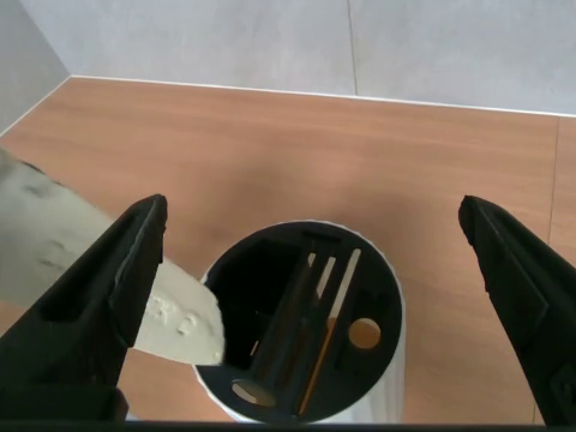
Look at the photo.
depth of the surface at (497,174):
23 inches
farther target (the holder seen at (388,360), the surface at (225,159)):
the surface at (225,159)
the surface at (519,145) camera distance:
23 inches
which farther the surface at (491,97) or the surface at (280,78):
the surface at (280,78)
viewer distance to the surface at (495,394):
15 inches
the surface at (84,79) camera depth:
39 inches
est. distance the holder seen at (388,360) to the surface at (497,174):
17 inches
